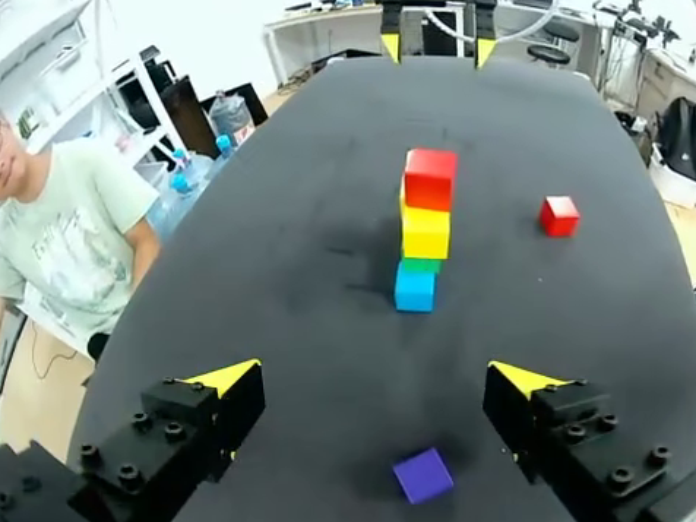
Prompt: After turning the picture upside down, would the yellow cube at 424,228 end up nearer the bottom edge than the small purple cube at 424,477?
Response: Yes

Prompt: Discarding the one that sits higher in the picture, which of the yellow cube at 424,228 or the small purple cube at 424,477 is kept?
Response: The small purple cube

